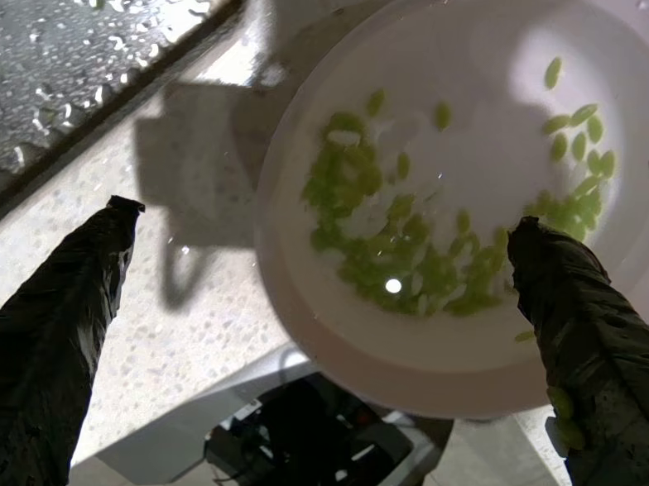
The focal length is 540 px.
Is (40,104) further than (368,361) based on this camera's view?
Yes

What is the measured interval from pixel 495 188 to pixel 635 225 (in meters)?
0.046

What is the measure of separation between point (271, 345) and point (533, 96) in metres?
0.118

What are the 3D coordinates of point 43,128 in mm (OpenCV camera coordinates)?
(-186, -76, 344)

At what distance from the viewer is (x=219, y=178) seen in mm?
170

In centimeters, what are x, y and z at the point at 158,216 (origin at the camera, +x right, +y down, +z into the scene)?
(-5.5, -0.9, 17.4)

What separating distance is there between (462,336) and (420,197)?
0.050m

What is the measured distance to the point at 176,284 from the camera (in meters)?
0.183

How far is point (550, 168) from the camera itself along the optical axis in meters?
0.178

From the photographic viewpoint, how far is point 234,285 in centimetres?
18.5

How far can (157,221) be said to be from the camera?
17.4 centimetres

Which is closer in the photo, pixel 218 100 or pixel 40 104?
pixel 218 100

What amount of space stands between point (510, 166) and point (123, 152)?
12.3 cm

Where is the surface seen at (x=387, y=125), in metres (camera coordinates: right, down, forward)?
(0.019, -0.035, 0.168)

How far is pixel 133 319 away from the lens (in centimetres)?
18.8

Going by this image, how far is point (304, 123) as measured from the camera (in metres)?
0.160

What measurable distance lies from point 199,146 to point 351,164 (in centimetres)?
4.7

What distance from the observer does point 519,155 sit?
177 millimetres

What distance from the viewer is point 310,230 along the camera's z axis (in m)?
0.172

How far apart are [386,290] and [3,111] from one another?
298 mm

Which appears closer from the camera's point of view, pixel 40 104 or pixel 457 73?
pixel 457 73
